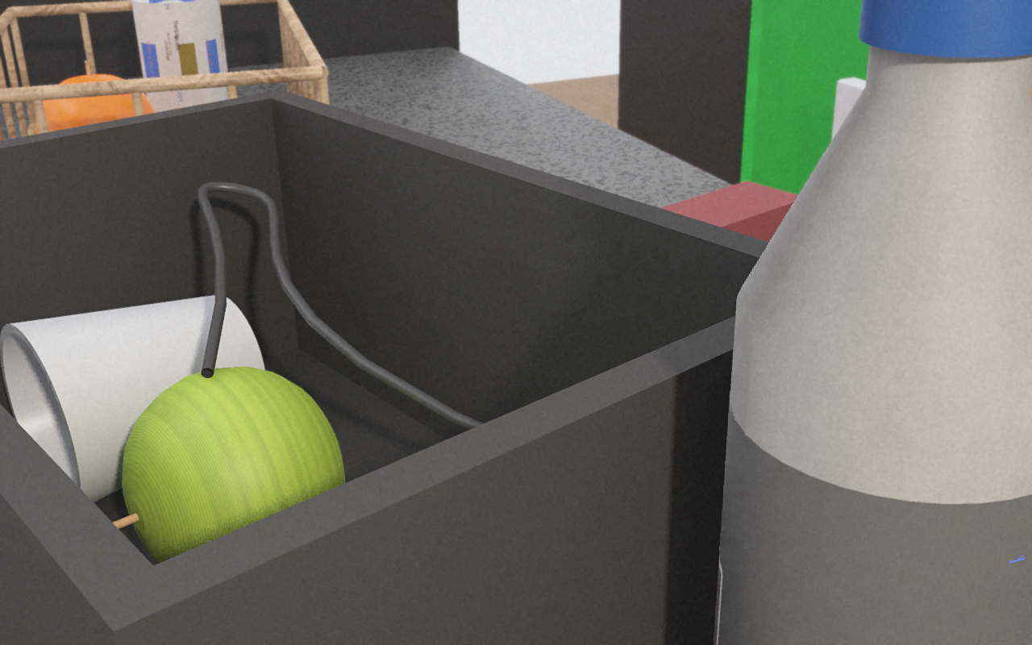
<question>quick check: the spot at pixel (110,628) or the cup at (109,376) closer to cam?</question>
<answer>the spot at pixel (110,628)</answer>
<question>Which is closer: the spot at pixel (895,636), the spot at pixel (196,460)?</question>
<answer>the spot at pixel (895,636)</answer>
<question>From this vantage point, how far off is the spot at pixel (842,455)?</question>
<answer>19.0cm</answer>
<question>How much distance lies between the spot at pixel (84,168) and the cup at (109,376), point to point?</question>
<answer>9.9cm</answer>
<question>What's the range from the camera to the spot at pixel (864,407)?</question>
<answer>18.5cm</answer>
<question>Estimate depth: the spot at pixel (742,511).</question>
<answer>21.5cm</answer>
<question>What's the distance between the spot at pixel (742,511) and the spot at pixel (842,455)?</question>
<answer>3.1cm</answer>
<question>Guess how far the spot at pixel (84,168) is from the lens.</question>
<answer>43.5cm</answer>
